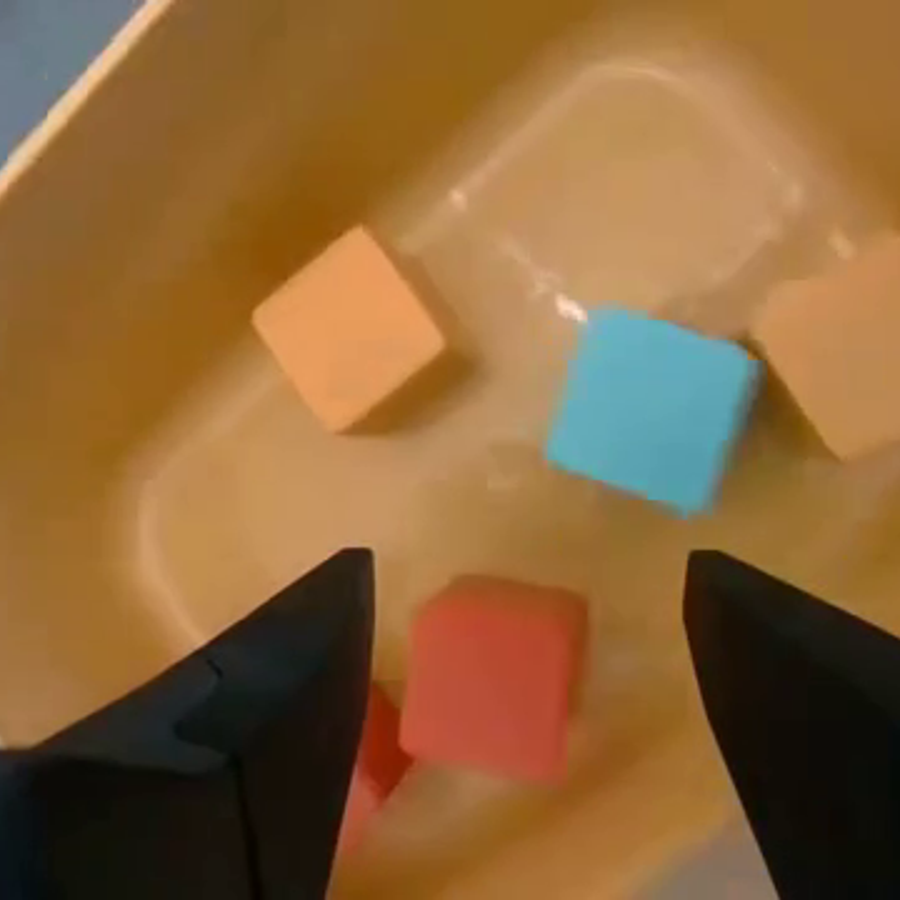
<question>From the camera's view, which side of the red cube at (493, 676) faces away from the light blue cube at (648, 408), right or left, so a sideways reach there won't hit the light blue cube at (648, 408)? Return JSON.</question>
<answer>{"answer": "left"}</answer>
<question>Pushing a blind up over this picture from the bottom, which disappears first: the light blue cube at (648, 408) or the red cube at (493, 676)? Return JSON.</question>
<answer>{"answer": "the red cube"}</answer>
